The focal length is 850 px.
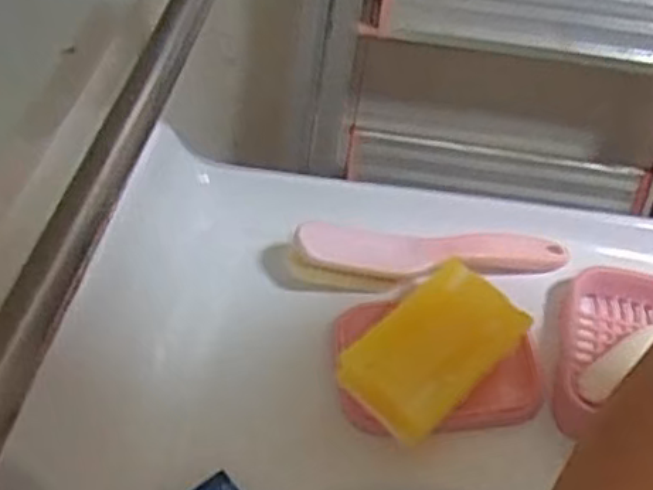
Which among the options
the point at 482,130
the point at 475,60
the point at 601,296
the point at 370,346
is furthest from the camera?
the point at 482,130

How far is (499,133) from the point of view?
0.983 metres

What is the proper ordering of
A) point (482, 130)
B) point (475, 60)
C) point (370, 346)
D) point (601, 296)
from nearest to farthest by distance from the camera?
1. point (370, 346)
2. point (601, 296)
3. point (475, 60)
4. point (482, 130)

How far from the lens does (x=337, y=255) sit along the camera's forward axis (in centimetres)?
56.0

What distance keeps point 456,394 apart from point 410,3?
451mm

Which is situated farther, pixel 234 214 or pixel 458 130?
pixel 458 130

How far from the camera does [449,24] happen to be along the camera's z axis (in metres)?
0.826

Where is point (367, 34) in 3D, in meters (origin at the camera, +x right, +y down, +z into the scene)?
(0.041, -0.208, 0.841)

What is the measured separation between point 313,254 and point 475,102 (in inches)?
18.84

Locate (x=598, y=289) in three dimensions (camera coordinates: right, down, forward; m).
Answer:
(0.191, 0.031, 0.589)

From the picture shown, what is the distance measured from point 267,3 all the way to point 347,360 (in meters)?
0.476

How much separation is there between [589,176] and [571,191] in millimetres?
28

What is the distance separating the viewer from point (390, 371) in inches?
19.38

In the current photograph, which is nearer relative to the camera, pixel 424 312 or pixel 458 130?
pixel 424 312

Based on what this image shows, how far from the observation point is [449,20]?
2.703 feet

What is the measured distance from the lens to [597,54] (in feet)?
2.735

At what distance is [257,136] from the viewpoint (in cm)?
104.8

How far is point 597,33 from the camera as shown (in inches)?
32.19

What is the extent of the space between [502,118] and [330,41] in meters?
0.224

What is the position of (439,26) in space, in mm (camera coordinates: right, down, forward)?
(110, -213, 828)

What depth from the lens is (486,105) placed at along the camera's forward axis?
0.963 metres

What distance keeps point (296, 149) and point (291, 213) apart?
45.1 centimetres

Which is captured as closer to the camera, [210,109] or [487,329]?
[487,329]
